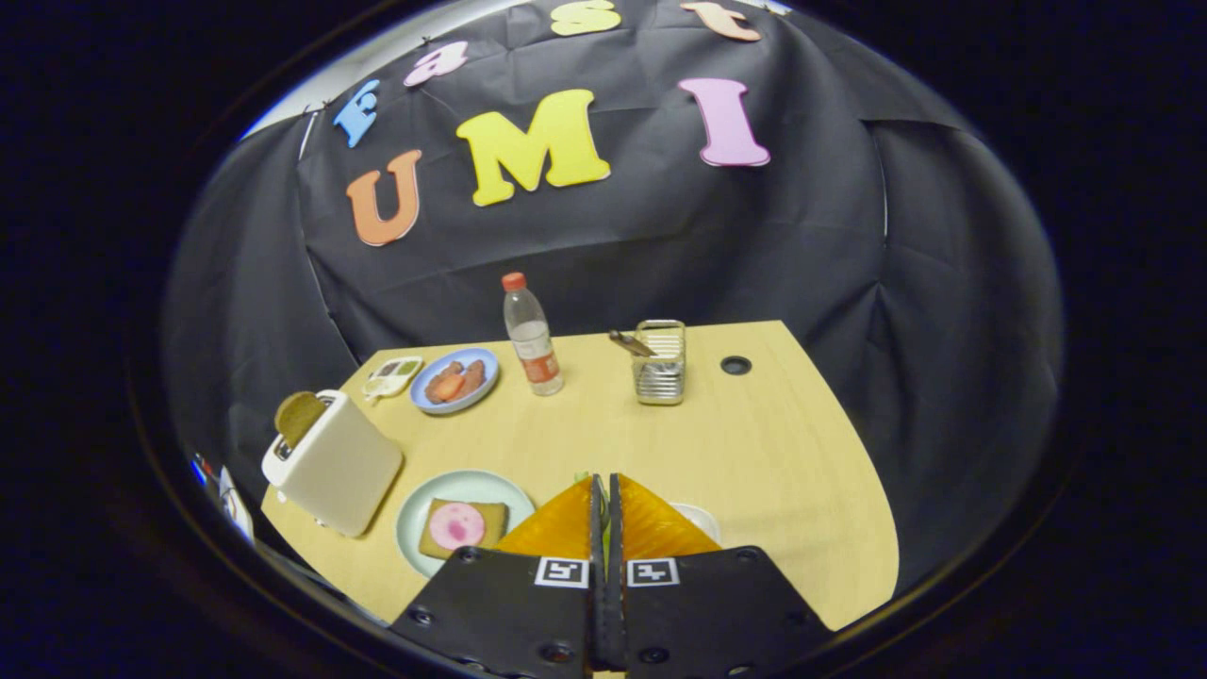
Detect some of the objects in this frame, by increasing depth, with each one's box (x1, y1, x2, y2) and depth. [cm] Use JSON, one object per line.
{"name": "pink ham slice", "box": [429, 503, 486, 550], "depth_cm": 24.9}
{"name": "white bowl", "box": [670, 503, 721, 545], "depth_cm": 26.2}
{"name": "bread slice", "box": [419, 498, 508, 559], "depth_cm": 28.0}
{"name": "light green plate", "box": [395, 470, 535, 578], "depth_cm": 33.4}
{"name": "clear plastic bottle", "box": [502, 272, 563, 396], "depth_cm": 45.1}
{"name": "metal wire basket", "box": [632, 320, 686, 405], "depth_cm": 45.6}
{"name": "yellow letter m", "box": [456, 89, 610, 207], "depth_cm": 53.4}
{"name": "cooked meat piece", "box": [431, 373, 465, 403], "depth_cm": 54.1}

